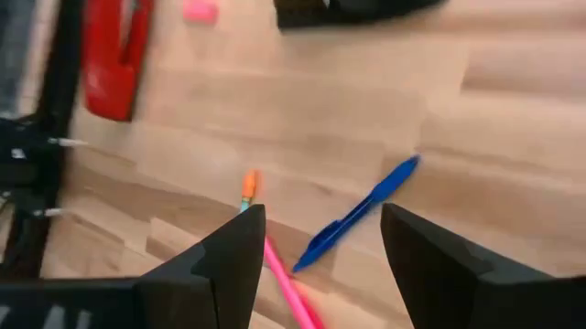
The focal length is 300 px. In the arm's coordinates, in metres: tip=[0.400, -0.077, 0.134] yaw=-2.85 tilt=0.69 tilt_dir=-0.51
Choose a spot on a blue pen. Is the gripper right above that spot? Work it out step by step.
Blue pen: pixel (322, 242)
Going straight down, the gripper lands at: (400, 206)
Error right in the image ≈ -0.062 m
Error up in the image ≈ -0.030 m
Image right, in the arm's axes = (cos(yaw), sin(yaw)) = (cos(-2.85), sin(-2.85)) = (-0.958, -0.287)
Image up, in the arm's axes = (-sin(yaw), cos(yaw)) = (0.287, -0.958)
Move = error right × image right + error up × image up = -0.062 × (-0.958, -0.287) + (-0.030) × (0.287, -0.958) = (0.051, 0.047) m
Goal = tip + move = (0.400, -0.077) + (0.051, 0.047) = (0.451, -0.030) m
Length of the move = √(0.051² + 0.047²) = 0.069 m
Lined up (within 0.02 m)? 0.069 ≥ 0.02, so no
